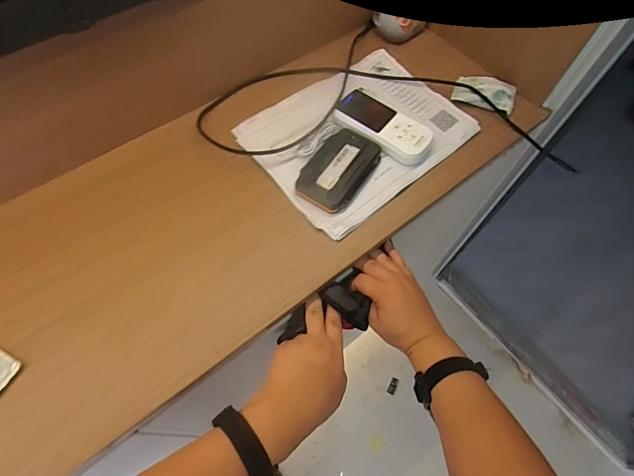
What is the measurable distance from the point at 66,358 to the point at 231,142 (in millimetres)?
332

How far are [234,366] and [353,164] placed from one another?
30.2cm

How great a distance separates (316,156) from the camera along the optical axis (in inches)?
21.05

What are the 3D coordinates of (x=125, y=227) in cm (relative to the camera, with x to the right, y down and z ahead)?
(-24.1, -1.3, 49.3)

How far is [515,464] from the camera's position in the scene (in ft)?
1.078

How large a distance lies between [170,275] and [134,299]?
0.155ft

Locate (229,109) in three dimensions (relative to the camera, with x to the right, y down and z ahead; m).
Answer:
(-0.133, -0.195, 0.591)

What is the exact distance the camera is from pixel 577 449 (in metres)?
1.315

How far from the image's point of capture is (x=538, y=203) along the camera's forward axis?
5.710 feet

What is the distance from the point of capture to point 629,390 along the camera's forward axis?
4.750 ft

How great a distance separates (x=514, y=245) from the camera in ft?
5.776

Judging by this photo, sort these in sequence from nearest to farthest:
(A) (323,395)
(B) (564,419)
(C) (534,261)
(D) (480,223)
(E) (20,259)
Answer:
(A) (323,395) → (E) (20,259) → (D) (480,223) → (B) (564,419) → (C) (534,261)

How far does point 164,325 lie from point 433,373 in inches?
11.99

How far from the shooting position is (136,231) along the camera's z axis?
490 mm

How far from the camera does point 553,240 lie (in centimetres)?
166.9

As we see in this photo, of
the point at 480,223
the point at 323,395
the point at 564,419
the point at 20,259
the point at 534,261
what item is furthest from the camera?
the point at 534,261

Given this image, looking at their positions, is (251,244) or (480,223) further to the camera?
(480,223)

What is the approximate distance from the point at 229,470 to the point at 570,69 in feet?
2.216

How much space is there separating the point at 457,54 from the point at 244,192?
0.465 m

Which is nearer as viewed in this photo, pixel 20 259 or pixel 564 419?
pixel 20 259

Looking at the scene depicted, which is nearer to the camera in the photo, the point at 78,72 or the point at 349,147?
the point at 78,72

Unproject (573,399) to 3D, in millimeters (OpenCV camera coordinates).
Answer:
(909, 572, 1387)

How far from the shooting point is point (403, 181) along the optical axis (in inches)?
21.27
